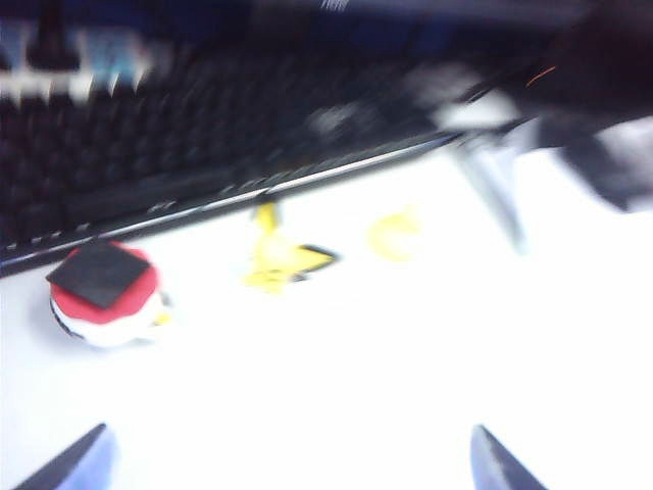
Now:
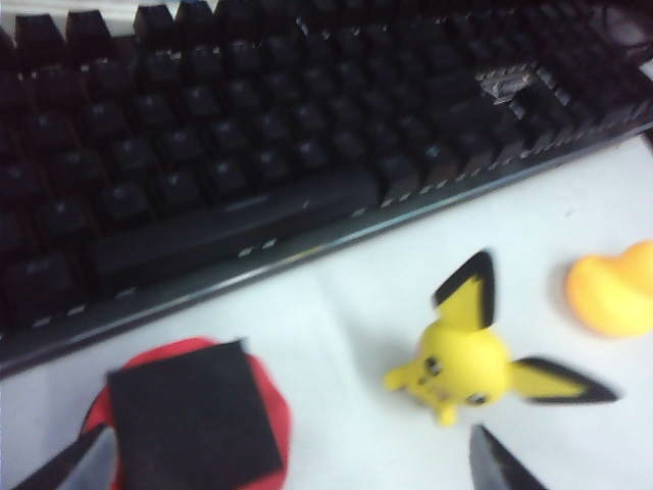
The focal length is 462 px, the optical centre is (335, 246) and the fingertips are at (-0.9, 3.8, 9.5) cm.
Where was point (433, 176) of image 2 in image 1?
[271, 169]
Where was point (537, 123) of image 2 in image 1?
[352, 138]
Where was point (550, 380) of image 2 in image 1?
[316, 256]
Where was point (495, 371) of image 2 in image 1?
[282, 251]
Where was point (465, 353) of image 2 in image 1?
[267, 245]
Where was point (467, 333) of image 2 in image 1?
[268, 236]
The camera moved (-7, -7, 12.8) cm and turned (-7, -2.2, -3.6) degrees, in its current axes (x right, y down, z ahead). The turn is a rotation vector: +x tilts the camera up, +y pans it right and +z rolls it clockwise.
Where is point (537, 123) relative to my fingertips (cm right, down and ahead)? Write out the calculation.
In image 1: (352, 138)
Lens distortion: small
With the camera's turn undone = (352, 138) rotated by (7, 2.2, 3.6) degrees = (380, 78)
Shift in x = 380 − 537 = -157 px
Pixels from centre = 380 − 335 = 45 px
Depth = (focal length × move right − pixels from centre × move ahead) / shift = (462 × (-7) − 45 × 12.8) / (-157) = (-3234 − 576) / (-157) = -3810 / (-157) = 24.3 cm
Right of the camera = (x − centre x) × depth / focal length = (537 − 335) × 24.3 / 462 = 10.6 cm
Down from the camera = (y − centre y) × depth / focal length = (123 − 246) × 24.3 / 462 = -6.5 cm
Offset = (right, down, depth) − fingertips = (10.6, -6.5, 24.3) − (-0.9, 3.8, 9.5) = (11.5, -10.3, 14.8) cm
Would closing now pinch that exact spot? no
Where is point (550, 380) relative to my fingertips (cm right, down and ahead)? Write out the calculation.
In image 1: (316, 256)
Lens distortion: small
With the camera's turn undone = (316, 256) rotated by (7, 2.2, 3.6) degrees = (335, 199)
Shift in x = 335 − 550 = -215 px
Pixels from centre = 335 − 335 = 0 px
Depth = (focal length × move right − pixels from centre × move ahead) / shift = (462 × (-7) − 0 × 12.8) / (-215) = (-3234 − 0) / (-215) = -3234 / (-215) = 15.0 cm
Right of the camera = (x − centre x) × depth / focal length = (550 − 335) × 15.0 / 462 = 7.0 cm
Down from the camera = (y − centre y) × depth / focal length = (380 − 246) × 15.0 / 462 = 4.4 cm
Offset = (right, down, depth) − fingertips = (7.0, 4.4, 15.0) − (-0.9, 3.8, 9.5) = (7.9, 0.6, 5.5) cm
Would closing now pinch that exact spot? no
